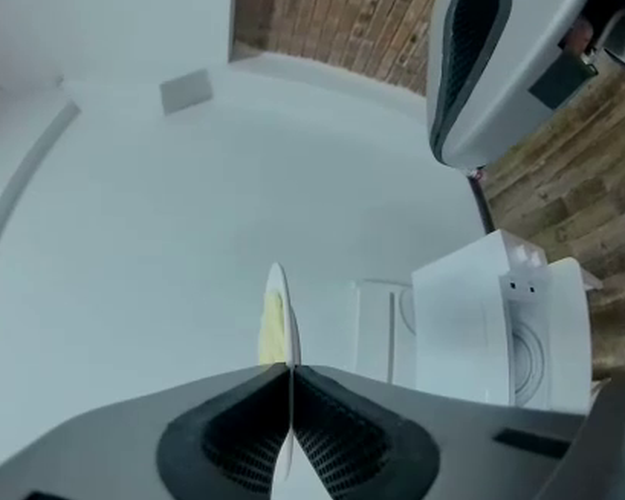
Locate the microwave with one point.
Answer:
[511,335]

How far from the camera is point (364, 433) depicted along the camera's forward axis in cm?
6.5

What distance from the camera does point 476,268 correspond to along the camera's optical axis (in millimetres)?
468

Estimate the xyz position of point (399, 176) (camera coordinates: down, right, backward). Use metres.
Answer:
(-0.309, 0.371, -0.937)

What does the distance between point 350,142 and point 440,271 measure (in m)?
0.65

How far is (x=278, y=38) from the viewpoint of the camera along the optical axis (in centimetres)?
77.3

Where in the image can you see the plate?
[280,311]

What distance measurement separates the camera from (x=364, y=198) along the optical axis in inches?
32.36

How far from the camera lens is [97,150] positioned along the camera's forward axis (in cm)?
59.1

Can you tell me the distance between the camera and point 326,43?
2.617ft

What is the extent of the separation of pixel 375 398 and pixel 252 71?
105.4 cm

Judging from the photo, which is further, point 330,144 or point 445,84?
point 330,144

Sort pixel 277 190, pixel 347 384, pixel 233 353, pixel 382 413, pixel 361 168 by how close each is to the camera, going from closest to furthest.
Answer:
pixel 382 413 < pixel 347 384 < pixel 233 353 < pixel 277 190 < pixel 361 168

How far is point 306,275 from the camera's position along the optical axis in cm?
63.9

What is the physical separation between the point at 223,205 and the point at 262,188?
0.14 meters

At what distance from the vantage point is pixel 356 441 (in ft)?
0.22

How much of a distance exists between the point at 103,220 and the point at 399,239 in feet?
3.13

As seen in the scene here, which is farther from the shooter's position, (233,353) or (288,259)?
(288,259)

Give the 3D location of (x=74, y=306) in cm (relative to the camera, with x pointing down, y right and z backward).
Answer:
(14.7, -60.8, -40.7)
